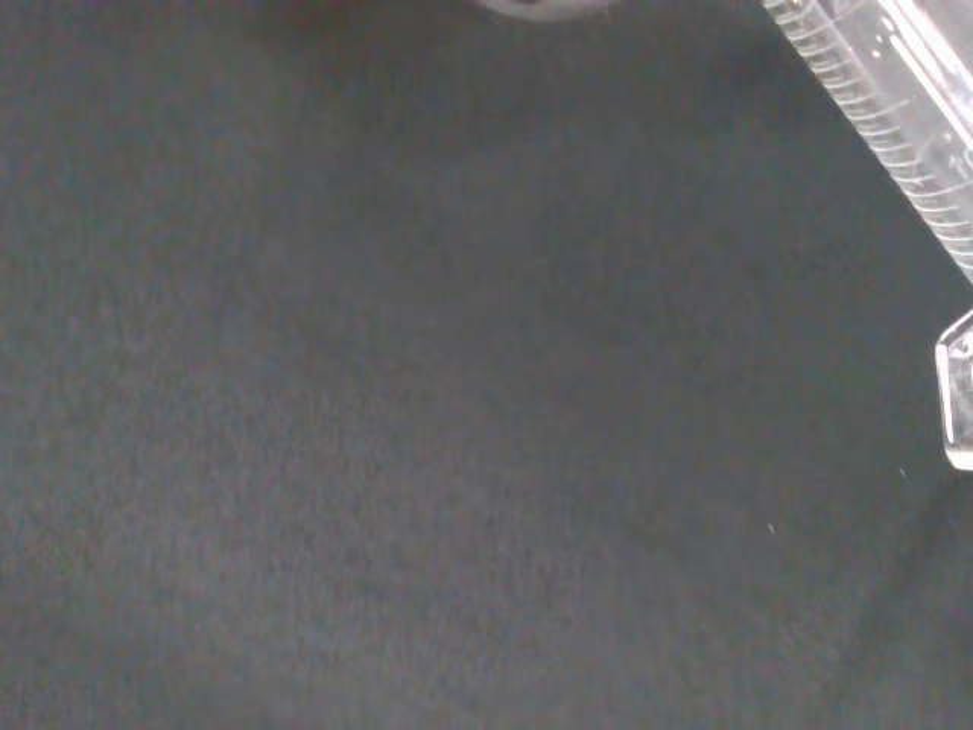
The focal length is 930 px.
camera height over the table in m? 0.292 metres
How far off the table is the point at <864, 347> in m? 0.000 metres
